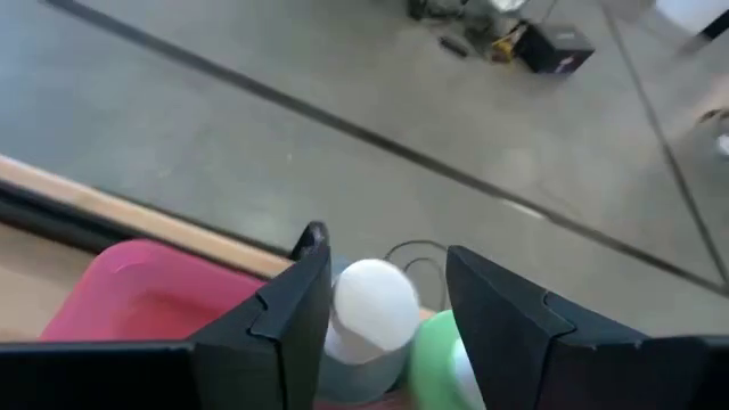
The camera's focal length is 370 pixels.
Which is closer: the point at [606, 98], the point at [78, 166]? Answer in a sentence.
The nearer to the camera, of the point at [606, 98] and the point at [78, 166], is the point at [78, 166].
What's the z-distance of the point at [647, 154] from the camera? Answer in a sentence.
The distance between the lens and the point at [647, 154] is 8.1ft.
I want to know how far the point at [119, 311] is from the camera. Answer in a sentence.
Measured from the camera, the point at [119, 311] is 0.7ft away.
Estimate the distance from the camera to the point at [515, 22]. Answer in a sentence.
Along the camera's viewing axis, the point at [515, 22] is 8.5ft out.
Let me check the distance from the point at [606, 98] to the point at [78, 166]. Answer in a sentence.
The Euclidean distance from the point at [606, 98] to the point at [78, 166] measures 10.4ft.
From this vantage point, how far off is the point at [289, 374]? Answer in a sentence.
Looking through the camera, the point at [289, 374] is about 0.2ft away.
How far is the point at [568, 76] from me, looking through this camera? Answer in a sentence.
Measured from the camera, the point at [568, 76] is 8.8ft away.
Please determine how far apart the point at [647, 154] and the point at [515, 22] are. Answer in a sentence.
The point at [647, 154] and the point at [515, 22] sit about 4.2ft from each other.
